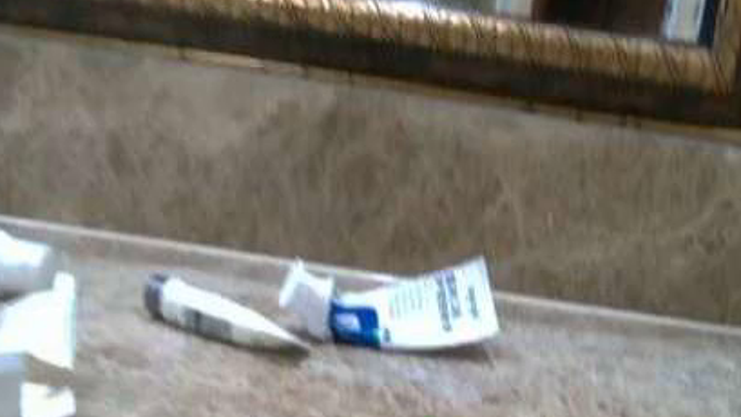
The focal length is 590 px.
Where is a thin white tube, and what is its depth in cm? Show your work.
Location: (220, 316)
Opposite edges: (143, 288), (301, 353)
Span in pixels = sqrt((301 - 143)^2 + (353 - 288)^2) = 171 px
Actual span ≈ 11.3 cm
Distance = focal length * actual span / span in pixels = 590 * 11.3 / 171 = 39.0 cm
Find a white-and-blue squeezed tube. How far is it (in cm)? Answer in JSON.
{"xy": [403, 309], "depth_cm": 43.2}
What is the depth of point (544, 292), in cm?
52.6
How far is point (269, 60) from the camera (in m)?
0.50
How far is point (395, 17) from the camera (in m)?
0.48
